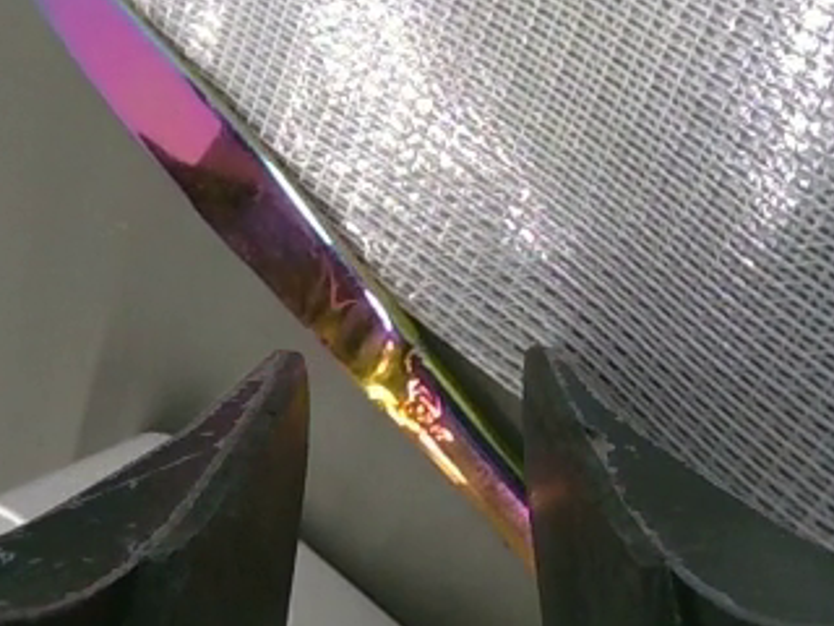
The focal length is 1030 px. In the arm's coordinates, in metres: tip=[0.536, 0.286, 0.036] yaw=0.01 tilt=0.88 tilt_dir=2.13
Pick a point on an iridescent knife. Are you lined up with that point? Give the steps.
Iridescent knife: pixel (235, 183)
Where the gripper would land, going straight down: (452, 355)
Gap right in the picture ~ -0.041 m
Gap up in the picture ~ 0.024 m
Picture right, in the arm's axes = (cos(yaw), sin(yaw)) = (cos(0.01), sin(0.01)) = (1.000, 0.010)
Picture up, in the arm's axes = (-sin(yaw), cos(yaw)) = (-0.010, 1.000)
Move = gap right * picture right + gap up * picture up = -0.041 * (1.000, 0.010) + 0.024 * (-0.010, 1.000) = (-0.041, 0.024) m
Target = tip + move = (0.536, 0.286) + (-0.041, 0.024) = (0.495, 0.310) m
Length of the move = sqrt((-0.041)**2 + 0.024**2) = 0.048 m
Lined up (within 0.02 m)? 0.048 >= 0.02, so no
